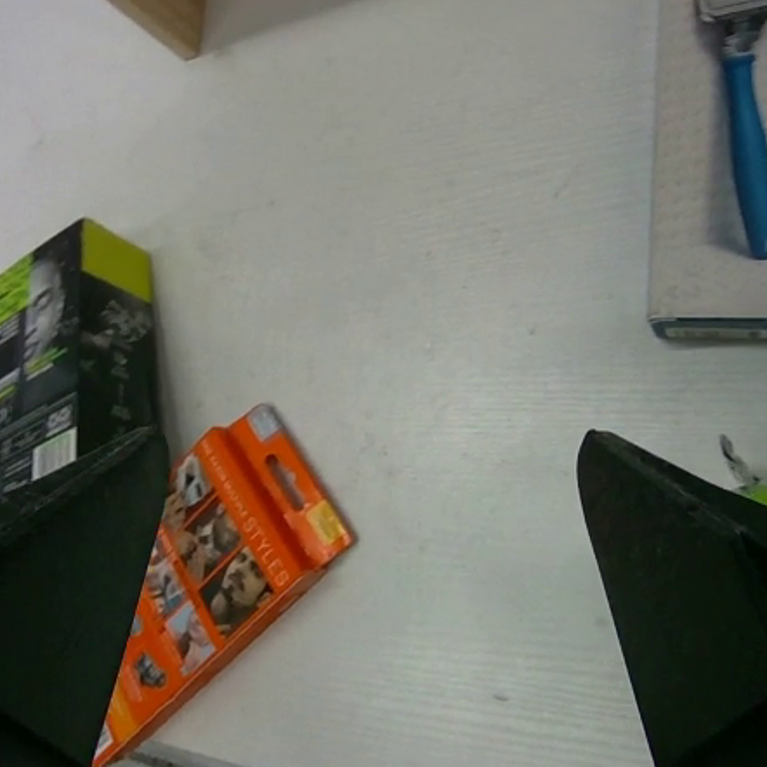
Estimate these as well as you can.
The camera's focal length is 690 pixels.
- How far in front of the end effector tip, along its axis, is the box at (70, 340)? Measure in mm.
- 169 mm ahead.
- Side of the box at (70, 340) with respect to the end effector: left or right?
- It's left for the box at (70, 340).
